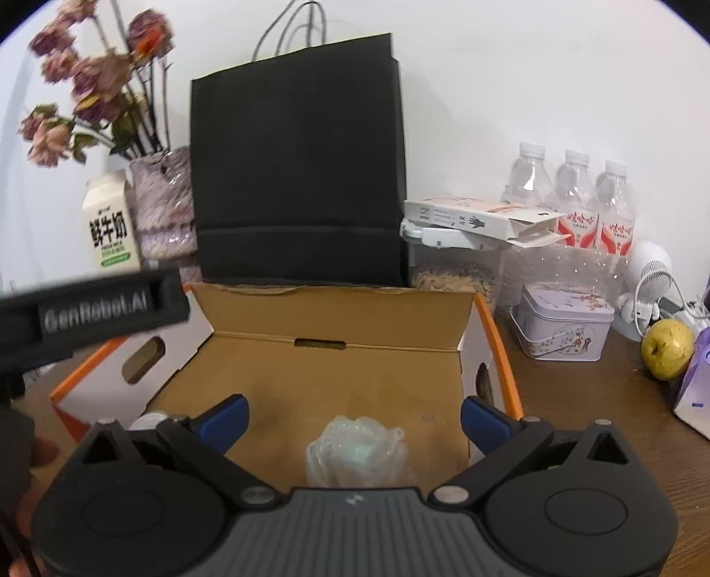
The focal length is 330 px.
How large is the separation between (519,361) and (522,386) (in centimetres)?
4.1

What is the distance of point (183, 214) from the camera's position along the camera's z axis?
0.368m

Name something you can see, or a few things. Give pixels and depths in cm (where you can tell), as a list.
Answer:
- tin [564,329]: 29.4 cm
- black paper bag [302,169]: 30.8 cm
- yellow fruit [668,349]
- crumpled clear plastic wrap [355,448]
- milk carton [111,222]: 35.0 cm
- open cardboard box [337,320]: 34.3 cm

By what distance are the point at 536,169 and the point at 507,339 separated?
210 millimetres

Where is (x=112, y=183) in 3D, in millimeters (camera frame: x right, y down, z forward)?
(-349, -194, 345)

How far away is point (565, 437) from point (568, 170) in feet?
1.260

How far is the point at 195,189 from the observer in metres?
0.344

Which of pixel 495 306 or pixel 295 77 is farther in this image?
pixel 495 306

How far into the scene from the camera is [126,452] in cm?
6.0

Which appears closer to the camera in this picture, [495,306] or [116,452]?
[116,452]

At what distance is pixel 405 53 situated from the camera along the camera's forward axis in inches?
12.22

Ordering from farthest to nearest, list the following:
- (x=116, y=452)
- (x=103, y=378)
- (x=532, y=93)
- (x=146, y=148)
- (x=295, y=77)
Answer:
(x=146, y=148)
(x=532, y=93)
(x=295, y=77)
(x=103, y=378)
(x=116, y=452)

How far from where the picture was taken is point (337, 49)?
0.236 meters

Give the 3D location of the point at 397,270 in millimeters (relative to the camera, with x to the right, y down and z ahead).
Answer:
(41, -50, 333)

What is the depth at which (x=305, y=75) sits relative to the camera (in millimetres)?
258

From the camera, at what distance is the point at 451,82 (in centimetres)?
31.8

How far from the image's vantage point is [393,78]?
0.238m

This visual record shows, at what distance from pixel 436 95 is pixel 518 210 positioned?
187 millimetres
